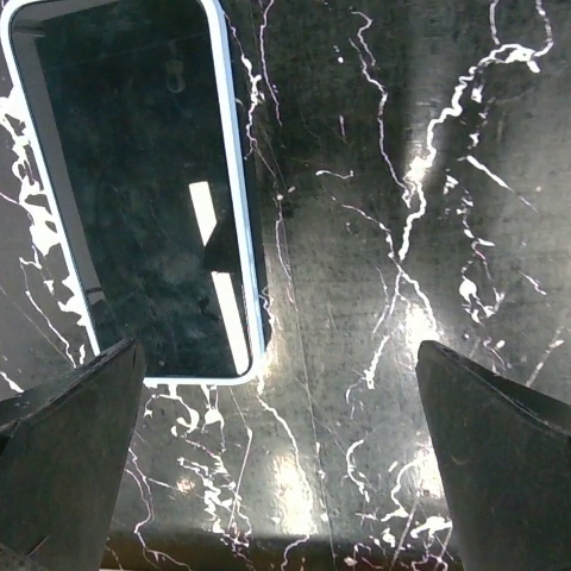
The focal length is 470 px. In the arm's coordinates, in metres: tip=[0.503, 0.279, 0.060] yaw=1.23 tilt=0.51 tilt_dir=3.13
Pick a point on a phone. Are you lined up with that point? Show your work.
Phone: pixel (123, 82)
Going straight down, the gripper lands at: (301, 295)
Error right in the picture ≈ -0.058 m
Error up in the picture ≈ 0.080 m
Picture right, in the arm's axes = (cos(yaw), sin(yaw)) = (cos(1.23), sin(1.23)) = (0.334, 0.942)
Picture up, in the arm's axes = (-sin(yaw), cos(yaw)) = (-0.942, 0.334)
Move = error right × picture right + error up × picture up = -0.058 × (0.334, 0.942) + 0.080 × (-0.942, 0.334) = (-0.095, -0.028) m
Goal = tip + move = (0.503, 0.279) + (-0.095, -0.028) = (0.408, 0.251) m
Length of the move = √((-0.095)² + (-0.028)²) = 0.099 m
Lined up (within 0.02 m)? 0.099 ≥ 0.02, so no
